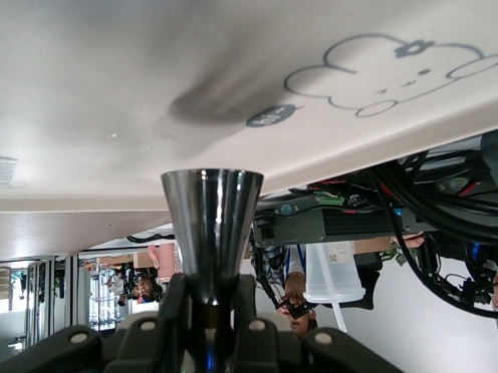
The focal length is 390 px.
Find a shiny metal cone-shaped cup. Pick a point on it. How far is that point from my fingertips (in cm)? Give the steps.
Where the fingertips would meet: pixel (211, 311), depth ≈ 16.4 cm
Shiny metal cone-shaped cup: pixel (211, 201), depth ≈ 13.8 cm
Ahead = object depth - fingertip depth = 13.8 - 16.4 = -2.6 cm
Right of the fingertips ≈ 0.2 cm
Down from the fingertips ≈ -4.9 cm
Total distance = √(ahead² + right² + down²) = √((-2.6)² + 0.2² + (-4.9)²) = 5.6 cm
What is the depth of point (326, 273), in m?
0.740
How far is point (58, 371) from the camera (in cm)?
10.0
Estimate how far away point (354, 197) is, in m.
0.353
